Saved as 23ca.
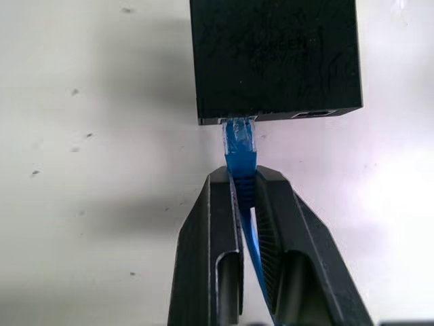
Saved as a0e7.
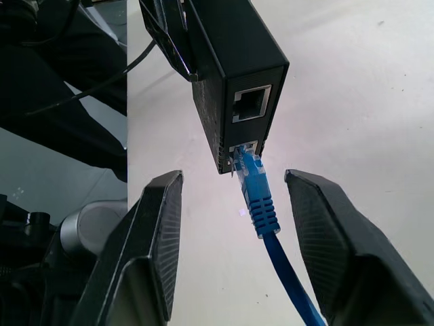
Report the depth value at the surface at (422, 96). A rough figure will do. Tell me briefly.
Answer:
Its depth is about 18 centimeters.
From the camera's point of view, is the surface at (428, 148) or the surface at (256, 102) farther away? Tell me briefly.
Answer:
My answer is the surface at (428, 148).
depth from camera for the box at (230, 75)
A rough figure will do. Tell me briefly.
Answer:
Somewhere near 7 centimeters.
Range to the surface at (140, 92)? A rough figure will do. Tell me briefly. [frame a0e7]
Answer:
Depth: 28 centimeters.
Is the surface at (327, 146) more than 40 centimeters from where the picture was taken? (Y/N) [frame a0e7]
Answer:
N
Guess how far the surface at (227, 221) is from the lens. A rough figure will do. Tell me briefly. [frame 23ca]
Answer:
The depth is 7 centimeters.
